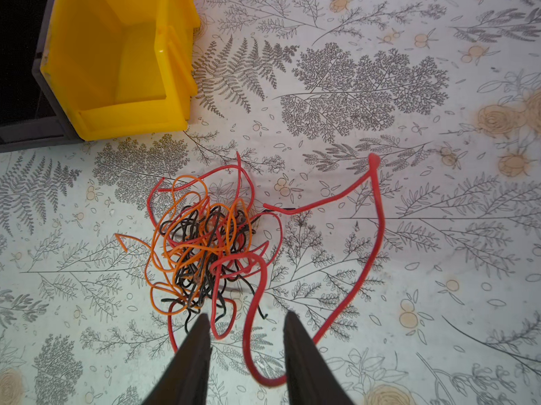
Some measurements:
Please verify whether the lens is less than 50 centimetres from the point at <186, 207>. Yep.
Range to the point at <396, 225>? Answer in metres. 0.207 metres.
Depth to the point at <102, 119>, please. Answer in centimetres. 21.1 centimetres.
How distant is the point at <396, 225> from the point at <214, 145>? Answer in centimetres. 18.6 centimetres.
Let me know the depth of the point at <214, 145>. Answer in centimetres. 23.9 centimetres.
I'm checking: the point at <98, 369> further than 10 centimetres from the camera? Yep.
